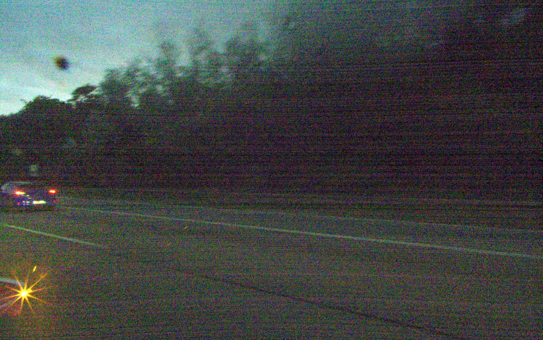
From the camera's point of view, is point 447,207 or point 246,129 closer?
point 447,207

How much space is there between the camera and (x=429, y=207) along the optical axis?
34.0 feet

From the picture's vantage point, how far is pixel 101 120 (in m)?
41.6

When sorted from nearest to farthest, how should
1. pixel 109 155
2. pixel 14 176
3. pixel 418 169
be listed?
pixel 418 169 → pixel 109 155 → pixel 14 176

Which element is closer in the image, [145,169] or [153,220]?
[153,220]

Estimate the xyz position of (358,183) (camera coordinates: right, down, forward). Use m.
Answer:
(6.26, 0.55, 20.12)

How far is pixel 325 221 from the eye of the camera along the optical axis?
10101 millimetres

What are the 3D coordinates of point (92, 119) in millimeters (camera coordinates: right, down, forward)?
(-27207, -8169, 42116)

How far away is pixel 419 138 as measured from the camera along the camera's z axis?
19.2m

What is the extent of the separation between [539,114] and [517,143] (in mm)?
1745

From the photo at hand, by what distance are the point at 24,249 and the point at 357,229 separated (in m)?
8.34

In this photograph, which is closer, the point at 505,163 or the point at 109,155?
the point at 505,163

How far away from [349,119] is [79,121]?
4233 centimetres

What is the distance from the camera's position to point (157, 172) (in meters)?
35.4

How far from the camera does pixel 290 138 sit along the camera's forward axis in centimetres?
2353

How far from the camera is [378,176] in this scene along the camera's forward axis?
804 inches

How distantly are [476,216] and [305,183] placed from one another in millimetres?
15957

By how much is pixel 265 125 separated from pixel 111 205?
13764 millimetres

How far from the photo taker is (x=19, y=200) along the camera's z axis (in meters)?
12.5

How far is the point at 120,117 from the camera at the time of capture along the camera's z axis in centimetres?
4328

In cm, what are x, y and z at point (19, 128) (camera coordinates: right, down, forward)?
(-5610, -1002, 6165)

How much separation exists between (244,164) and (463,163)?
18.3m

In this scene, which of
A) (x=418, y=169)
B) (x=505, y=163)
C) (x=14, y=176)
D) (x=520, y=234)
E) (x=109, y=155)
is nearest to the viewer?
(x=520, y=234)
